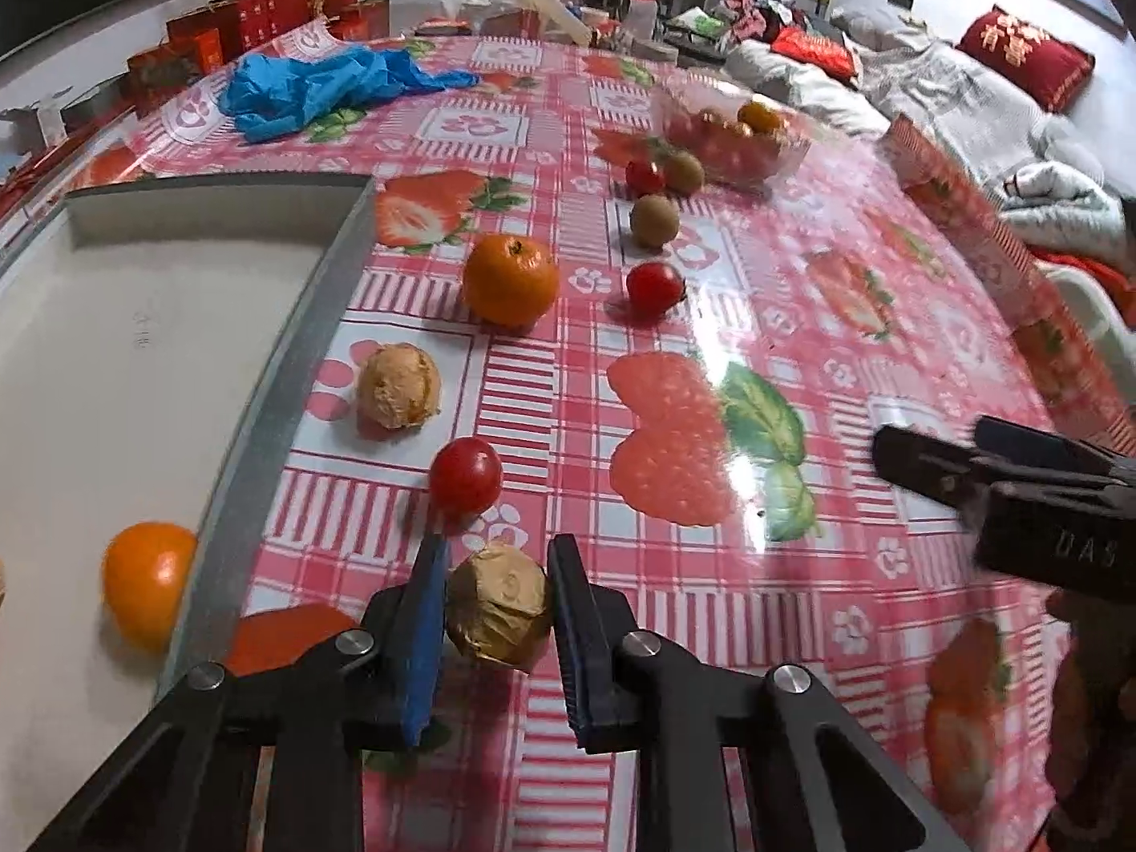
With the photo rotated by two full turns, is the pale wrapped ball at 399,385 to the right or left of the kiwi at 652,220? left
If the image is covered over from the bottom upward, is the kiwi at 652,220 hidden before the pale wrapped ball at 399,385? no
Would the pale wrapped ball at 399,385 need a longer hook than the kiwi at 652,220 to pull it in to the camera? no
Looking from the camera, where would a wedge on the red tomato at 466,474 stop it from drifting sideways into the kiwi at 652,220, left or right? right
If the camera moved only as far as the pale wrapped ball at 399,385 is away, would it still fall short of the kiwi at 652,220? yes
